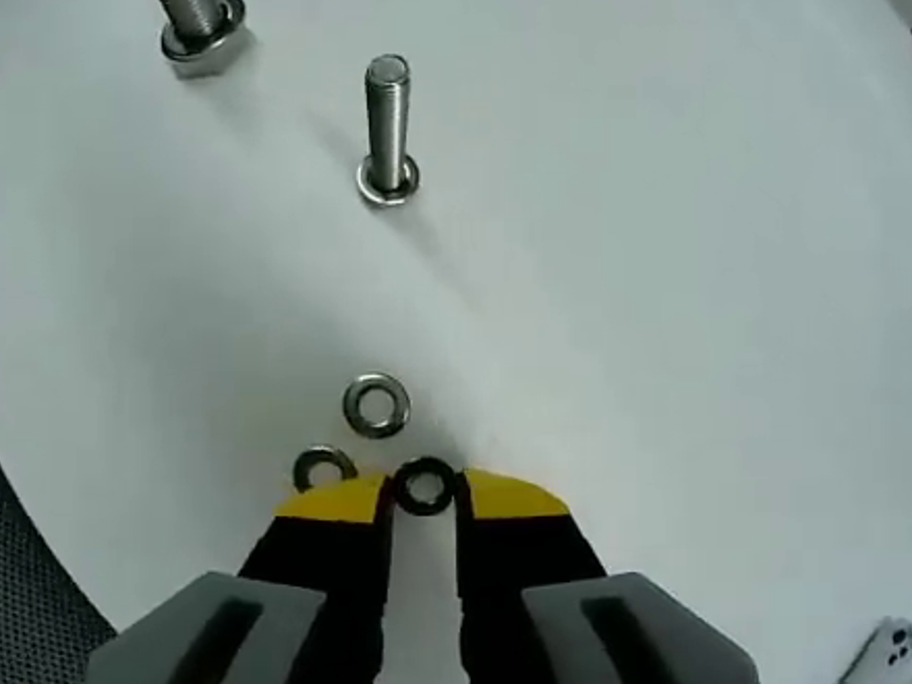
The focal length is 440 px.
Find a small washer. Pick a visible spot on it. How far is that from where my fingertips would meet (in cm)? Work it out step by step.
Where the fingertips would meet: at (440, 462), depth ≈ 12.8 cm
Small washer: at (374, 382), depth ≈ 12.6 cm
Forward = object depth - fingertip depth = 12.6 - 12.8 = -0.2 cm
Right of the fingertips ≈ -2.0 cm
Down from the fingertips ≈ -2.6 cm
Distance = √(forward² + right² + down²) = √((-0.2)² + (-2.0)² + (-2.6)²) = 3.3 cm
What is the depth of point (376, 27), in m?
0.153
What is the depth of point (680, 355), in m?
0.131
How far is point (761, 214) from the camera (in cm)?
14.5
